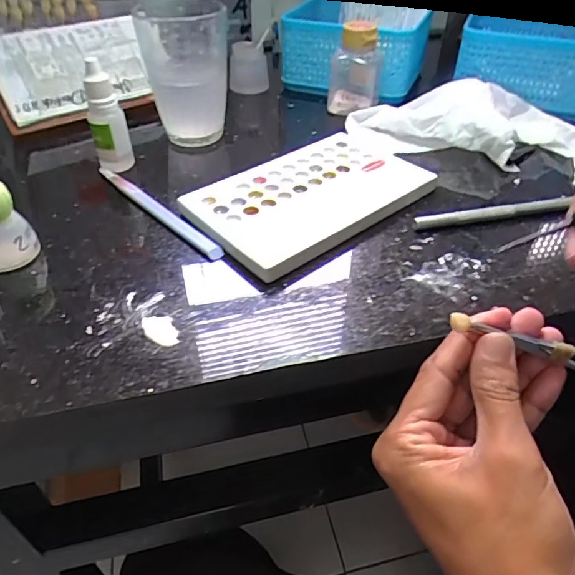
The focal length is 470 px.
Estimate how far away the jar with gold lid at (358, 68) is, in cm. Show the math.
Opposite edges: (355, 20), (346, 116)
Physical size across the line of sight ≈ 8.6 cm
Size in the image = √((355 − 346)² + (116 − 20)²) = 96 px
Depth = focal length × physical size ÷ size in the image = 470 × 8.6 ÷ 96 = 42.1 cm
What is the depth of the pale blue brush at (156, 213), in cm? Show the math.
Opposite edges: (100, 168), (222, 258)
Physical size across the line of sight ≈ 10.1 cm
Size in the image = √((222 − 100)² + (258 − 168)²) = 152 px
Depth = focal length × physical size ÷ size in the image = 470 × 10.1 ÷ 152 = 31.2 cm
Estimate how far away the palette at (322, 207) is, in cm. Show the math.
Opposite edges: (228, 254), (433, 172)
Physical size across the line of sight ≈ 14.9 cm
Size in the image = √((433 − 228)² + (254 − 172)²) = 221 px
Depth = focal length × physical size ÷ size in the image = 470 × 14.9 ÷ 221 = 31.7 cm
